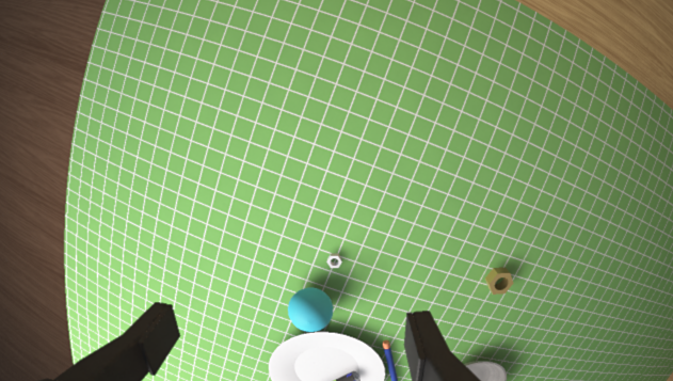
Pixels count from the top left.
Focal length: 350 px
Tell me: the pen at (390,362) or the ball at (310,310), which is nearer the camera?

ball

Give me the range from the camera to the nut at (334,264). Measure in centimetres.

43.7

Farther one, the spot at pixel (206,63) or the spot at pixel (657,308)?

spot at pixel (657,308)

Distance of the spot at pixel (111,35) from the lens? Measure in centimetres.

37.4

